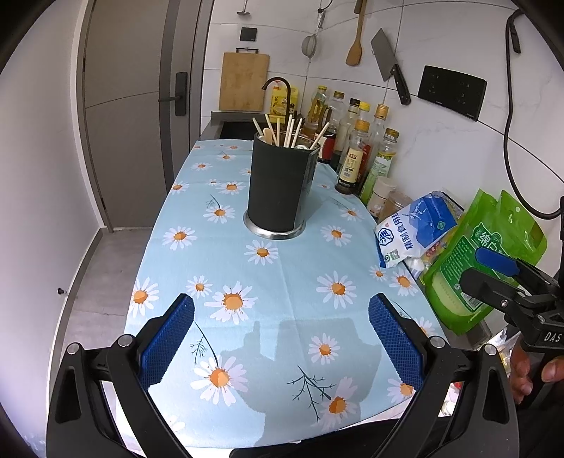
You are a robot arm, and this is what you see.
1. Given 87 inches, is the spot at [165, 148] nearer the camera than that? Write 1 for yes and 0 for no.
1
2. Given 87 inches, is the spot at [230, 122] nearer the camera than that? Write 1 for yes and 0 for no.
1
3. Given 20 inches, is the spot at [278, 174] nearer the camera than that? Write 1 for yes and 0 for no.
1
